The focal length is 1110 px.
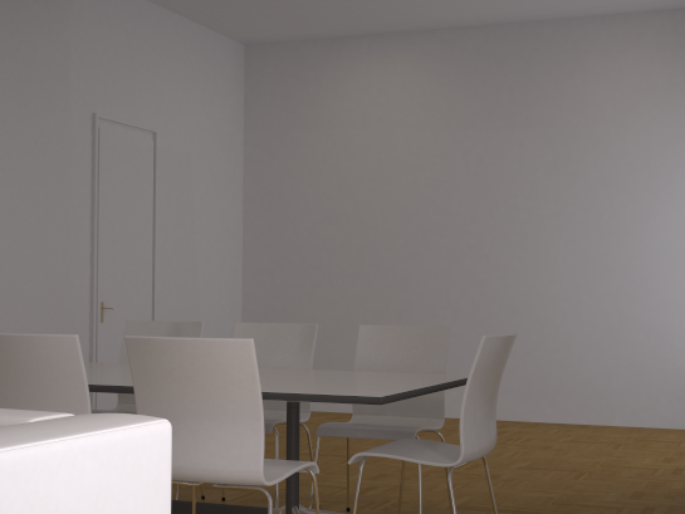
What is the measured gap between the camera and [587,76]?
9547mm

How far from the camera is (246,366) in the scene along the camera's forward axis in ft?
11.6

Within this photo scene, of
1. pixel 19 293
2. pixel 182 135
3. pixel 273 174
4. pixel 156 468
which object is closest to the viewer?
pixel 156 468

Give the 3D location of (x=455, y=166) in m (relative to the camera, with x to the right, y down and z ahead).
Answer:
(1.01, -0.81, 9.98)

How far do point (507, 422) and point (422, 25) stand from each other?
3590 mm

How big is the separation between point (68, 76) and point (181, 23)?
6.49 feet

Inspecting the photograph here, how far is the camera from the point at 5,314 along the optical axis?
7.37m

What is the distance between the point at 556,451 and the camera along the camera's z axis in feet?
25.3

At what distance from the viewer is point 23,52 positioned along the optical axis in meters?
7.57

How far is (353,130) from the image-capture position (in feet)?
34.0

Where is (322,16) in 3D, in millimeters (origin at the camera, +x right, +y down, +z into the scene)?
(-172, -2079, 9732)

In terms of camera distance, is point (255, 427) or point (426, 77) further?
point (426, 77)

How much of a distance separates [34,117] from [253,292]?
3.53 metres

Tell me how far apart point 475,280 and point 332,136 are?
194cm

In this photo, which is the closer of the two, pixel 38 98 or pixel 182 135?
pixel 38 98

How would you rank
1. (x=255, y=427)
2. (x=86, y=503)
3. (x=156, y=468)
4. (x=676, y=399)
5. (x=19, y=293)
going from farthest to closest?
(x=676, y=399), (x=19, y=293), (x=255, y=427), (x=156, y=468), (x=86, y=503)

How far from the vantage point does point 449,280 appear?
995 centimetres

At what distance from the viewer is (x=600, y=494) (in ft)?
19.7

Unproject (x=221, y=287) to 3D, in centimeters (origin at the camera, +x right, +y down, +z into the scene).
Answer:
(-112, 28, 1039)

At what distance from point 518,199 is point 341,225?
169cm

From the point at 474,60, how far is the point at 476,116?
50cm

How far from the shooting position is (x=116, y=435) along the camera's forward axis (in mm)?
1724

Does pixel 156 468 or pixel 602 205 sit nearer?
pixel 156 468
